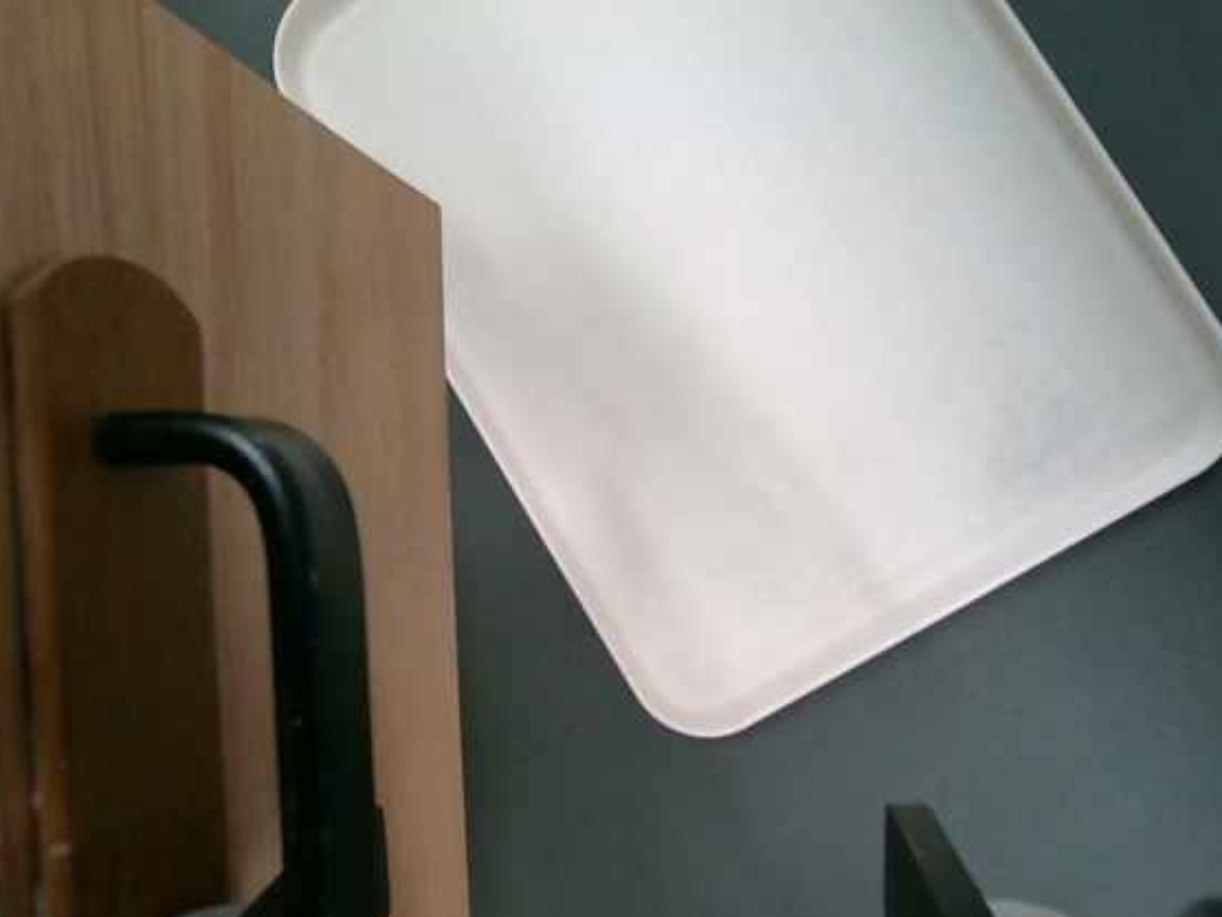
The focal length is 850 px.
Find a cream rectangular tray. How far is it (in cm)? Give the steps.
Location: (825, 328)
Opposite edges: (465, 400), (1045, 64)
Span in the image = sqrt((1045 - 465)**2 + (400 - 64)**2) = 670 px
Physical span ~ 27.1 cm
Distance = focal length * physical span / span in the image = 850 * 27.1 / 670 = 34.4 cm
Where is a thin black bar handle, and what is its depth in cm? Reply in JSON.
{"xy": [335, 878], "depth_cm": 11.0}
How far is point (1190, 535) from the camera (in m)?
0.33
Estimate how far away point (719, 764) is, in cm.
37.4
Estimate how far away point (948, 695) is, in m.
0.35
